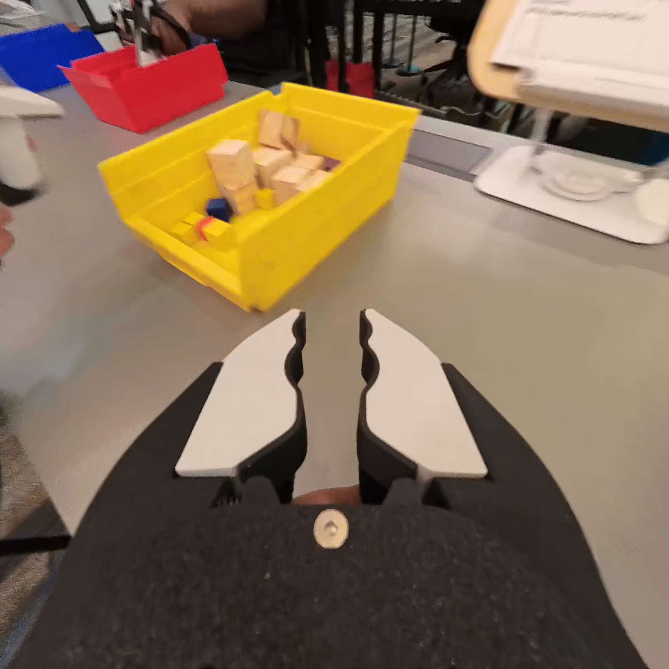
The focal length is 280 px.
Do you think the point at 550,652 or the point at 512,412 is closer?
the point at 550,652

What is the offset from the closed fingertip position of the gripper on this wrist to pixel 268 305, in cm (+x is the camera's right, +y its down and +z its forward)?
(-6.9, -2.1, 15.2)

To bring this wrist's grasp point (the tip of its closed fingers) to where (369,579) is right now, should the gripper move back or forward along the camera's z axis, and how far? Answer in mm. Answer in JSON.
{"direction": "back", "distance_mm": 100}

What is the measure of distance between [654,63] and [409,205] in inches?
9.21

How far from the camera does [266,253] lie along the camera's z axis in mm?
244

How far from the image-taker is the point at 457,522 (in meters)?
0.050

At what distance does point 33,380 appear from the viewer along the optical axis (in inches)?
10.40

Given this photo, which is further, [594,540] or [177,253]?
[177,253]

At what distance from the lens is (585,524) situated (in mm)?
185

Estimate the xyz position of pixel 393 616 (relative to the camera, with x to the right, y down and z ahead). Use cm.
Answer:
(0.8, 4.0, 4.0)

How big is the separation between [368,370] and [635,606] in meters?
0.226

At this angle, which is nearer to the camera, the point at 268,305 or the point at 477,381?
the point at 477,381

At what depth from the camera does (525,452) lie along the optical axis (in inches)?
2.62

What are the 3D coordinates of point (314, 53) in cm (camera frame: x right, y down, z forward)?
(-8.3, -114.0, 113.7)

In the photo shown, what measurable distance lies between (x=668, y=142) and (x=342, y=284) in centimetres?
204.1

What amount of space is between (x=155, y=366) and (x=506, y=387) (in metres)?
0.319

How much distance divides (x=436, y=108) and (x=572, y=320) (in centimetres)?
271.4

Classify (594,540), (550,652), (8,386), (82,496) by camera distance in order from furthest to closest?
1. (8,386)
2. (82,496)
3. (594,540)
4. (550,652)

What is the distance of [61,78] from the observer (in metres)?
0.877

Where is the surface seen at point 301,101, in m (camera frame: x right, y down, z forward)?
(-0.047, -0.333, 0.401)

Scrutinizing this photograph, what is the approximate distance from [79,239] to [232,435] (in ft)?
1.568

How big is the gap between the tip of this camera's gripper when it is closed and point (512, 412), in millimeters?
184

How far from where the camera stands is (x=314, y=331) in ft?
0.923

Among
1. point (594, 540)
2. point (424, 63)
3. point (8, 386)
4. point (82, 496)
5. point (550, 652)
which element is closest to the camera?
point (550, 652)

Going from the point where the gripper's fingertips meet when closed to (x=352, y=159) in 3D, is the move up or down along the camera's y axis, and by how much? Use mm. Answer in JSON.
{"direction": "up", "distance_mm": 160}

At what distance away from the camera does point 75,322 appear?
30.2cm

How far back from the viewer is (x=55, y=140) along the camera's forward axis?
2.081 ft
